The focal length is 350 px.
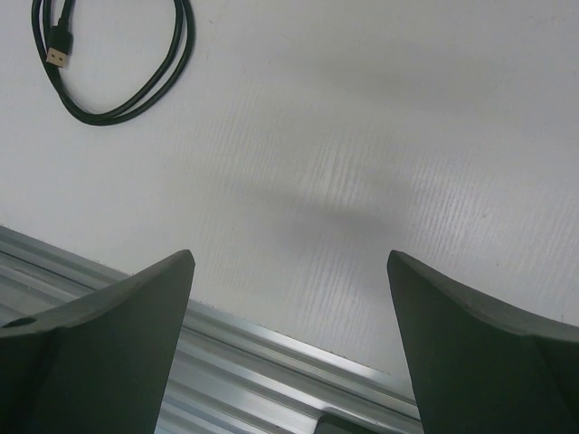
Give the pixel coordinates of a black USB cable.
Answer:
(190,41)

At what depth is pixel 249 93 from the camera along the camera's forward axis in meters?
0.275

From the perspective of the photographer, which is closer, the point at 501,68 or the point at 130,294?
the point at 130,294

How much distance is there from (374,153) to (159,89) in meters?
0.181

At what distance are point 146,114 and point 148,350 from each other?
0.244m

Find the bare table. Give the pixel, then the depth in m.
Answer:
(362, 136), 0.258 m

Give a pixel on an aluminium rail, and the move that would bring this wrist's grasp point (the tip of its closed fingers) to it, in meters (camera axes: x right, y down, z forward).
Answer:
(252, 362), offset (-0.031, 0.102, 0.150)

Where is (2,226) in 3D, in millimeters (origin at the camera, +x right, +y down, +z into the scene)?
(-285, 5, 346)

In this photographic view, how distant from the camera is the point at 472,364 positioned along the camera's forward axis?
8.1 cm

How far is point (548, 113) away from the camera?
22.9 centimetres

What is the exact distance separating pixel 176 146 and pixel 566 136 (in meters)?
0.283

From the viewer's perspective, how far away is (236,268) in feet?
0.957

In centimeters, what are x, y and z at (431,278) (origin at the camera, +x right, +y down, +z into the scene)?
(4.4, 1.8, 11.0)

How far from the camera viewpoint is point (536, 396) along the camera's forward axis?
0.061 metres

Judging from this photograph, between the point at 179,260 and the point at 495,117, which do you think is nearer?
the point at 179,260

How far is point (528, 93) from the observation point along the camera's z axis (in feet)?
0.758

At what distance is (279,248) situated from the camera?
0.923 ft

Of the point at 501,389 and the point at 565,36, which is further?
the point at 565,36

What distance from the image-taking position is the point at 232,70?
0.276m

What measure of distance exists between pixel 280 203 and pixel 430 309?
18.4 cm
